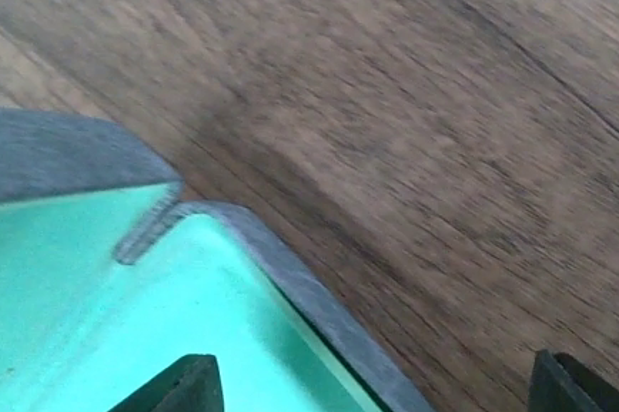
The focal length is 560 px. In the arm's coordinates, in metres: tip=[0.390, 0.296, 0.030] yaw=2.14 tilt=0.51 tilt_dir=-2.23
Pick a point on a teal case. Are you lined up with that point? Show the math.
Teal case: pixel (318, 405)
Spot straight below the gripper: (377, 380)
Error right in the image ~ -0.013 m
Error up in the image ~ -0.008 m
Image right, in the arm's axes = (cos(yaw), sin(yaw)) = (cos(2.14), sin(2.14)) = (-0.539, 0.842)
Image up, in the arm's axes = (-sin(yaw), cos(yaw)) = (-0.842, -0.539)
Move = error right * image right + error up * image up = -0.013 * (-0.539, 0.842) + (-0.008) * (-0.842, -0.539) = (0.014, -0.007) m
Target = tip + move = (0.390, 0.296) + (0.014, -0.007) = (0.404, 0.289) m
Distance to move = sqrt(0.014**2 + (-0.007)**2) = 0.016 m
Lined up (within 0.02 m)? 0.016 < 0.02, so yes
